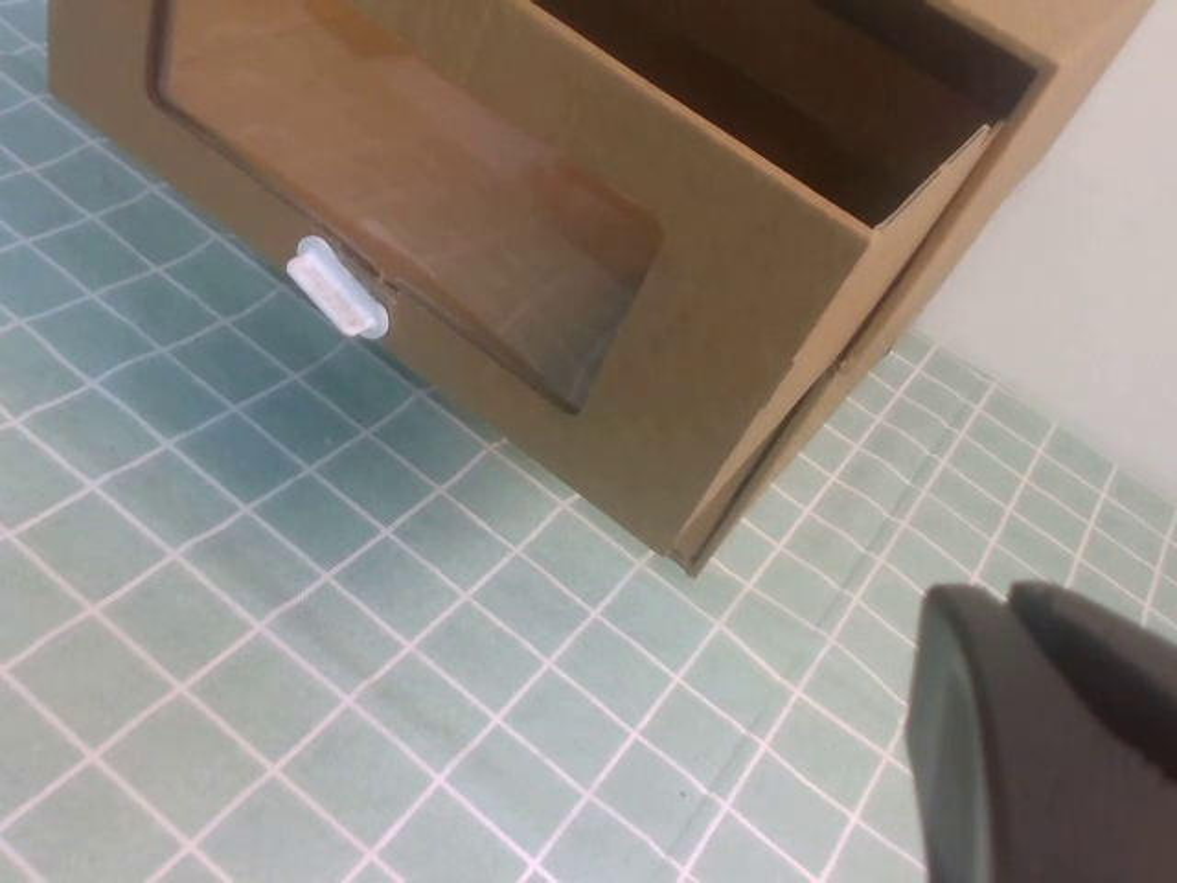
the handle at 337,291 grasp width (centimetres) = 1.5
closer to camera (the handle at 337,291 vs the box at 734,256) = box
